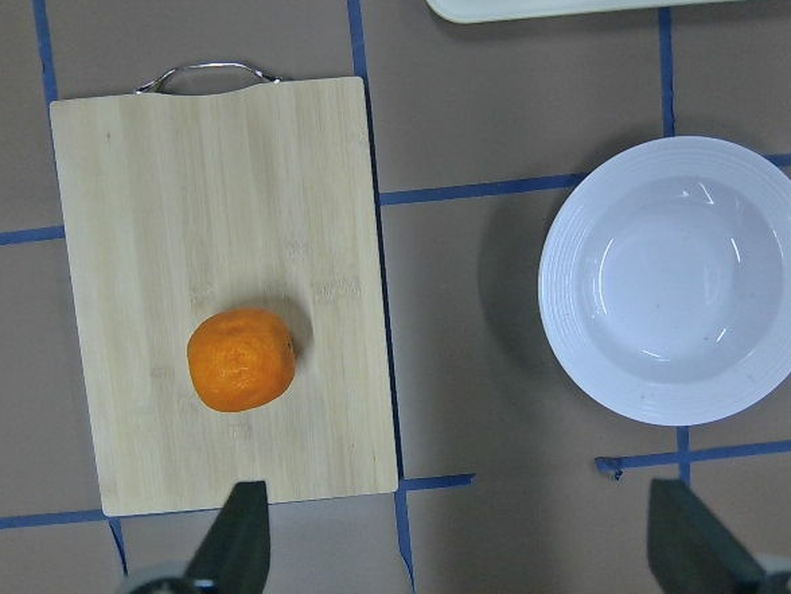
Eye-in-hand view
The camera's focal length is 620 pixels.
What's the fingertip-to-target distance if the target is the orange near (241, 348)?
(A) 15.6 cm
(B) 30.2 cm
B
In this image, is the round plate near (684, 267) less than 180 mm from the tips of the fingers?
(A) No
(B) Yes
A
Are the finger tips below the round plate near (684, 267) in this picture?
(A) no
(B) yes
B
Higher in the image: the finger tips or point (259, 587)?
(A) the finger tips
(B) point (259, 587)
A
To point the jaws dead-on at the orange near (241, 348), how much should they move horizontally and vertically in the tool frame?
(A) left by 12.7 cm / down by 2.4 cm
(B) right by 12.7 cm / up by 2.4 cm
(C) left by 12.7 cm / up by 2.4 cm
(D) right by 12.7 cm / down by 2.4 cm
A
